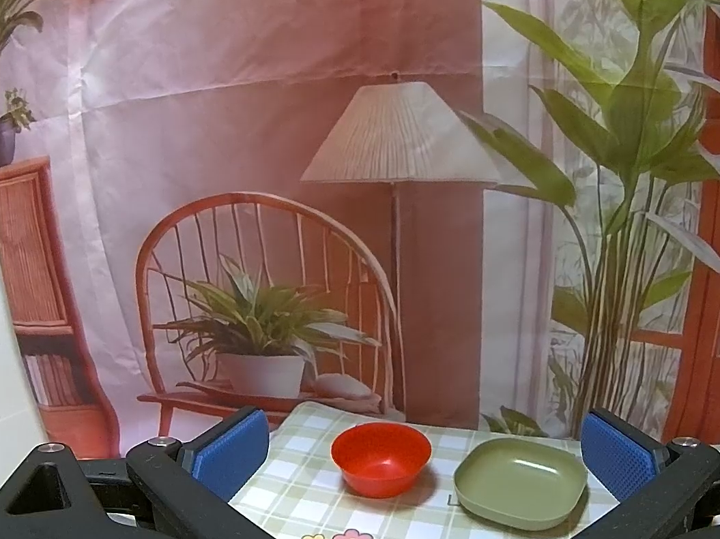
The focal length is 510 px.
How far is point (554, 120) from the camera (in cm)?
55.8
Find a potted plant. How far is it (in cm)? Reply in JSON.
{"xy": [263, 334], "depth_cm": 71.7}
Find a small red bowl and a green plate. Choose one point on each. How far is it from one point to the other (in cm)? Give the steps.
Small red bowl: at (381, 460), depth ≈ 60.0 cm
Green plate: at (513, 481), depth ≈ 57.1 cm
Gap across the image ≈ 16.0 cm
Depth gap = 60.0 - 57.1 = 2.9 cm
Distance = √(gap across the image² + depth gap²) = √(16.0² + 2.9²) = 16.3 cm
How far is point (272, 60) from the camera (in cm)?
55.9
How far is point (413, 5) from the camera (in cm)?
52.4
